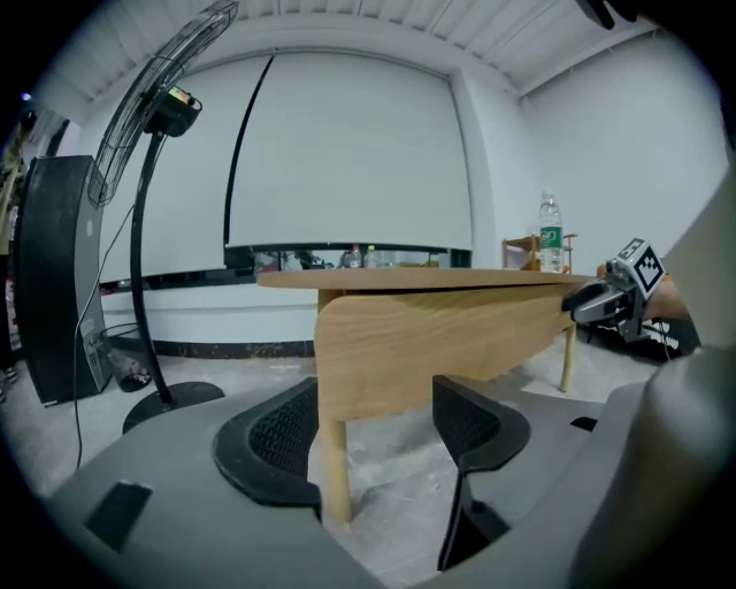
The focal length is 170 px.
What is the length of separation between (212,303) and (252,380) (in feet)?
1.474

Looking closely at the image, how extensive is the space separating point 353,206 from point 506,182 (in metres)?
1.242

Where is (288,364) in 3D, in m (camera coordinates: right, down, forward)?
(-0.436, 0.365, 0.801)

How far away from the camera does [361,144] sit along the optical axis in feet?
3.099

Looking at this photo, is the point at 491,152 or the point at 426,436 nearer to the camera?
the point at 426,436

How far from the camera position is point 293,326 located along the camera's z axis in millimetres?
837

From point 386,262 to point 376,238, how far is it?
247 millimetres

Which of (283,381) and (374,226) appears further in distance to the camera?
(374,226)

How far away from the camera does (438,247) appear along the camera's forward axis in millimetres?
1192

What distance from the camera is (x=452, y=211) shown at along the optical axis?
1170 mm

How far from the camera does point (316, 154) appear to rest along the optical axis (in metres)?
0.890

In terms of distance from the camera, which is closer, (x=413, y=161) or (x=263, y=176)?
(x=263, y=176)

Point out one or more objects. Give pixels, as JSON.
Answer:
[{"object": "leg", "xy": [336, 483]}, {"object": "standing fan", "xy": [161, 115]}]

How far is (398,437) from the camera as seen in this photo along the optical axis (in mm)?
404

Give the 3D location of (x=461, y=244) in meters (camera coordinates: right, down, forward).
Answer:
(0.678, -0.372, 1.224)

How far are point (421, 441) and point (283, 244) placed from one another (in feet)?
3.630

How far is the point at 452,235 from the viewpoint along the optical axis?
1.193 metres

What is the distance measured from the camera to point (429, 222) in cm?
113.3
